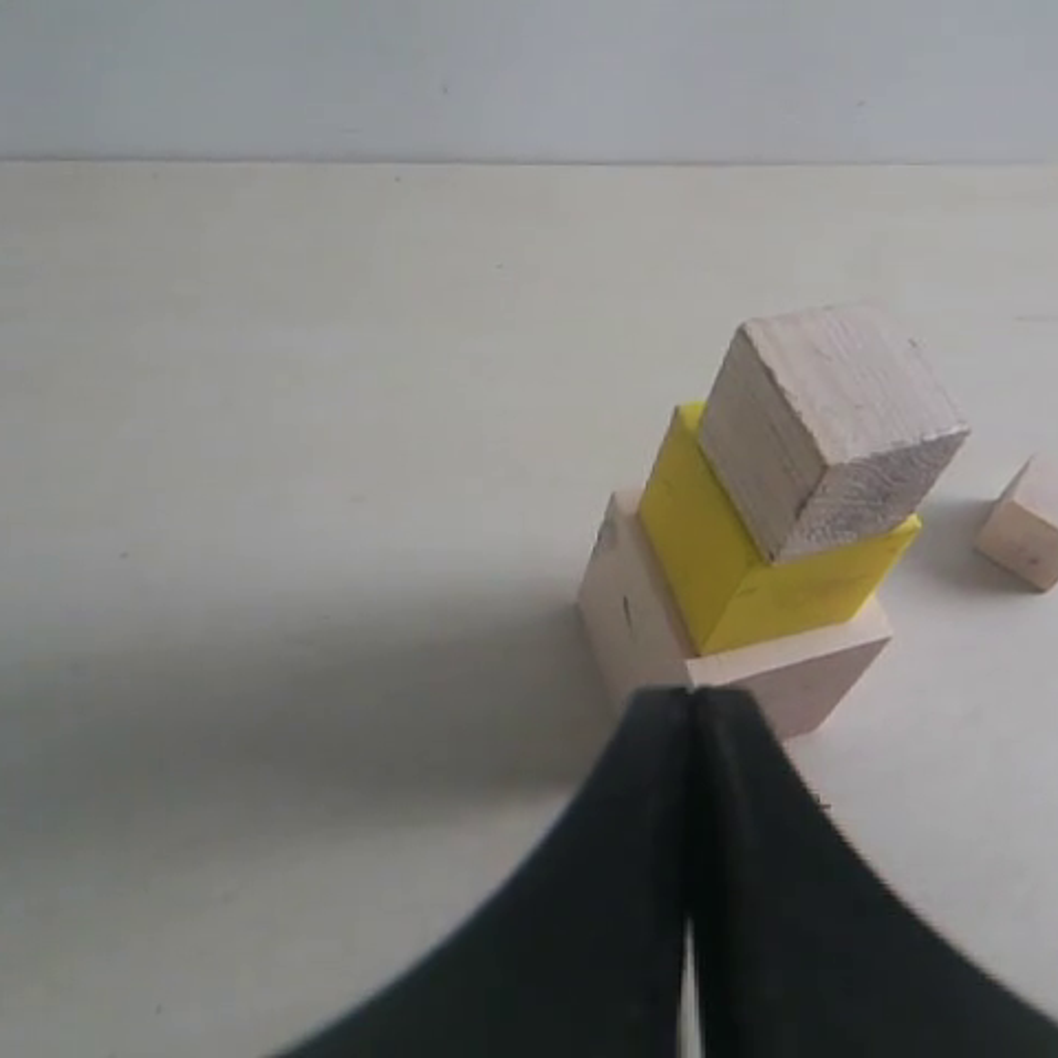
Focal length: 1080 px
**Question:** From the camera's view, to reach the tiny pale wooden cube at [1039, 530], which way must the top cube at [829, 428] travel horizontally?
**Answer:** right

**Question:** Is the top cube at [829, 428] narrow enough to fit between fingers with a 40 mm opening?
**Answer:** No.

**Question:** Camera-relative depth: does the tiny pale wooden cube at [1039, 530] move closer or farther to get to the top cube at [829, 428]?
**Answer:** closer

